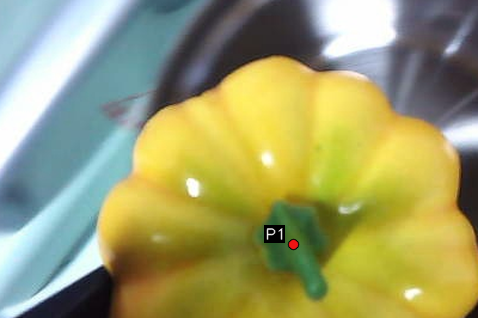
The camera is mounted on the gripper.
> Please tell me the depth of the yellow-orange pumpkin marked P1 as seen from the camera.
8.3 centimetres
